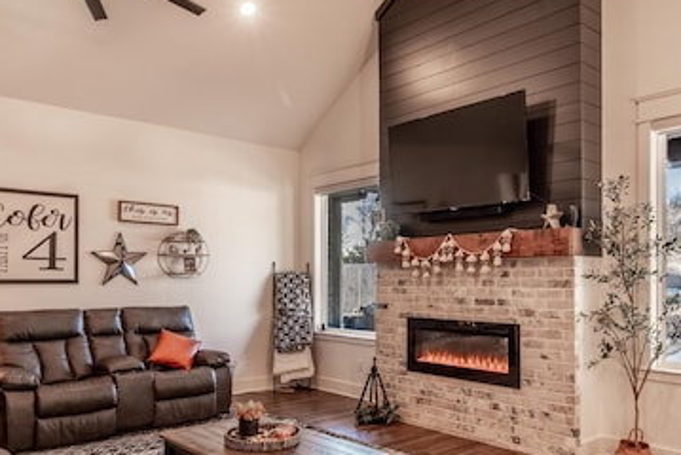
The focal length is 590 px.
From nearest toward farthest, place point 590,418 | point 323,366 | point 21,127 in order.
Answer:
1. point 590,418
2. point 21,127
3. point 323,366

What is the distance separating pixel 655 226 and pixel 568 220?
2.03ft

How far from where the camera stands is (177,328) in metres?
5.66

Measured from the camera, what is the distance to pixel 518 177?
4252 millimetres

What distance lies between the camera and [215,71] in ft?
19.2

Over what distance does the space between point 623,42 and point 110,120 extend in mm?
4584

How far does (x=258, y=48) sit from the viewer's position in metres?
5.77

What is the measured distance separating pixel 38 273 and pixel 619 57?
5.13 metres

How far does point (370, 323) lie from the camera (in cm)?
631

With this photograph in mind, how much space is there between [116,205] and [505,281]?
3.79 metres

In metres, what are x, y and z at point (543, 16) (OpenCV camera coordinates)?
(1.49, -1.52, 4.42)

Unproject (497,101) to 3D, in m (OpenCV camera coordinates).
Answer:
(1.17, -0.92, 4.44)

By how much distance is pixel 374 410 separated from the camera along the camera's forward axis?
512 cm

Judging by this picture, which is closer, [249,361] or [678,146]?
[678,146]

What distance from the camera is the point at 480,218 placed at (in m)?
4.67

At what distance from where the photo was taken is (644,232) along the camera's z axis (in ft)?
13.3

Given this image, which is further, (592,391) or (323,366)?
(323,366)

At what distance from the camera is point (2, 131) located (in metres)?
5.36

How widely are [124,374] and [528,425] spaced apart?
323 centimetres

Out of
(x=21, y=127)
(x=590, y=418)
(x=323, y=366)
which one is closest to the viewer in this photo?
(x=590, y=418)

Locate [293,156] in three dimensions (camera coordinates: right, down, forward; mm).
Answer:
(-566, -832, 7235)

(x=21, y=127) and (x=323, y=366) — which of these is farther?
(x=323, y=366)

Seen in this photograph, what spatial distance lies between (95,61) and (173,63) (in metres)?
0.66
